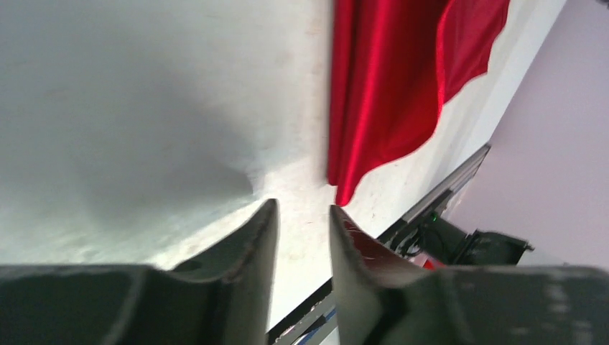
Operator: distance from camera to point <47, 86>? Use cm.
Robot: 7.1 cm from the camera.
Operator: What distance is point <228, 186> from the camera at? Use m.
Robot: About 0.133 m from the camera.
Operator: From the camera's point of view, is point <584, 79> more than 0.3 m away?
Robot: Yes.
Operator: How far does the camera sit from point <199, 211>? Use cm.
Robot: Approximately 12.8 cm.
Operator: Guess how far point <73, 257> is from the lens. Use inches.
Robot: Its depth is about 3.8 in.
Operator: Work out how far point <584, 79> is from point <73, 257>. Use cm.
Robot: Roughly 73.5 cm.
